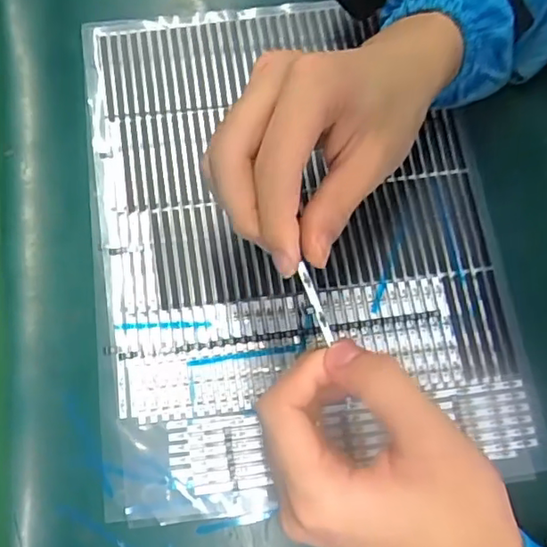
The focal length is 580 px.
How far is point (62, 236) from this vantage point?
0.345m

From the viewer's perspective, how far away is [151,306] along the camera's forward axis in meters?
0.331

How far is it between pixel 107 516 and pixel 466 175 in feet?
0.947

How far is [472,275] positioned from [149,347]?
19.2 cm

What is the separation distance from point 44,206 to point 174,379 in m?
0.131

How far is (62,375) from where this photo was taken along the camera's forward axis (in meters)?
0.323

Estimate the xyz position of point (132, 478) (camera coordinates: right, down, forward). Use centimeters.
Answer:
(-7.7, 11.1, 30.5)

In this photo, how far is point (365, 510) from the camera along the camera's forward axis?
225mm

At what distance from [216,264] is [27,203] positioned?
120 millimetres

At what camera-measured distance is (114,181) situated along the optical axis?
13.83 inches

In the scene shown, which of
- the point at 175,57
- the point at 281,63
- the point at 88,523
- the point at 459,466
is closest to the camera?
the point at 459,466

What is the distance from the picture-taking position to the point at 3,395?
32.1cm

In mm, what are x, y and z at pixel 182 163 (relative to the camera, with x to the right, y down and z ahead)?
(-56, -67, 359)

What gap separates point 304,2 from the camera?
39.8 cm

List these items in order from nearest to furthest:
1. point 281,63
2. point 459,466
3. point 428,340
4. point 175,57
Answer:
point 459,466, point 281,63, point 428,340, point 175,57

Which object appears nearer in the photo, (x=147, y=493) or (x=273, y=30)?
(x=147, y=493)

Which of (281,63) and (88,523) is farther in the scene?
(88,523)

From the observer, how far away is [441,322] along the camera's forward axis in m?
0.342

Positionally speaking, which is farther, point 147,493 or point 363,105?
point 147,493

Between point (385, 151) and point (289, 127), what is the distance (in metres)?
0.056

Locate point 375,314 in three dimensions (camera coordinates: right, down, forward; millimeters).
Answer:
(58, 24, 340)

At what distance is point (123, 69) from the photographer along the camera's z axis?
0.375 metres

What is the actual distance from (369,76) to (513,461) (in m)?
0.214
